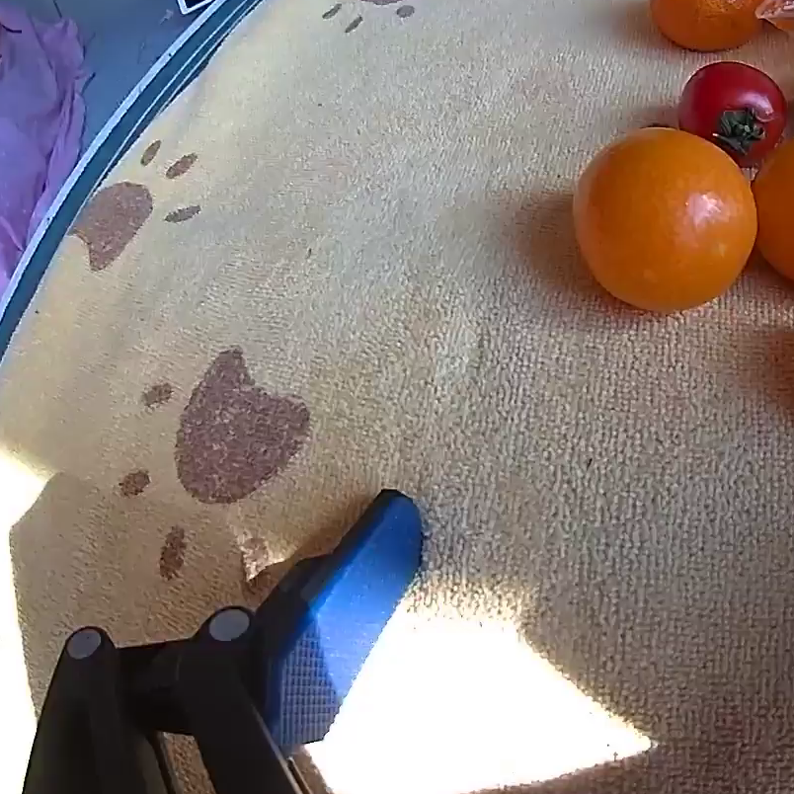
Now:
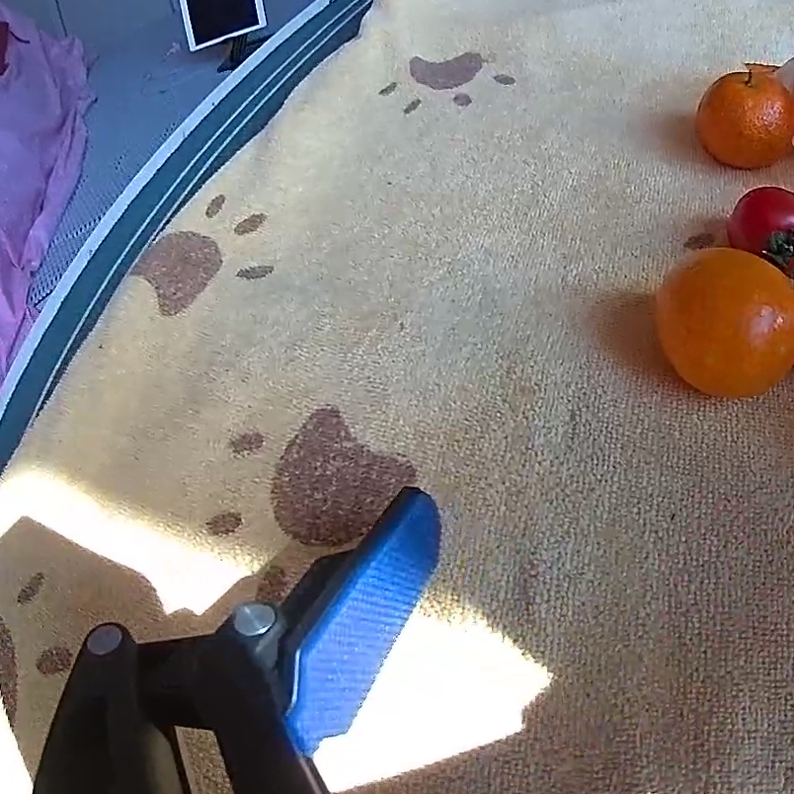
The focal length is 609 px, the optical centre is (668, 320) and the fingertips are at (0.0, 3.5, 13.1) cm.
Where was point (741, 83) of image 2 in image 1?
out of view
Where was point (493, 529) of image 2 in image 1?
[386, 482]
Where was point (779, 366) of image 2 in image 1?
[723, 270]
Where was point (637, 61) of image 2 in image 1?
out of view
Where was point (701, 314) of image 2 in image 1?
[620, 208]
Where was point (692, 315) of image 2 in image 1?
[608, 210]
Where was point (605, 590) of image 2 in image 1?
[505, 554]
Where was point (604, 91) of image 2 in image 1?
out of view
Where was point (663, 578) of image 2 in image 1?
[574, 540]
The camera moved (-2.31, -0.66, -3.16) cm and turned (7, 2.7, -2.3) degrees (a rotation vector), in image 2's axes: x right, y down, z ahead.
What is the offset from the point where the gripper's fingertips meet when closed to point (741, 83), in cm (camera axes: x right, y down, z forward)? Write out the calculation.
In image 1: out of view, so can't triangulate
Estimated depth ≈ 22.1 cm
Right of the camera ≈ 2.8 cm
Down from the camera ≈ -9.1 cm
From the fingertips = (right, down, depth) − fingertips = (2.8, -9.1, 22.1) − (0.0, 3.5, 13.1) = (2.8, -12.6, 9.0) cm
Between the fingers? no
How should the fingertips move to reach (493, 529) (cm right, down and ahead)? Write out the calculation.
In image 1: (386, 482)
Lens distortion: too large to triangulate
Estimated depth ≈ 13.8 cm
Right of the camera ≈ -4.3 cm
Down from the camera ≈ 5.1 cm
From the fingertips = (right, down, depth) − fingertips = (-4.3, 5.1, 13.8) − (0.0, 3.5, 13.1) = (-4.3, 1.6, 0.7) cm
Between the fingers? no
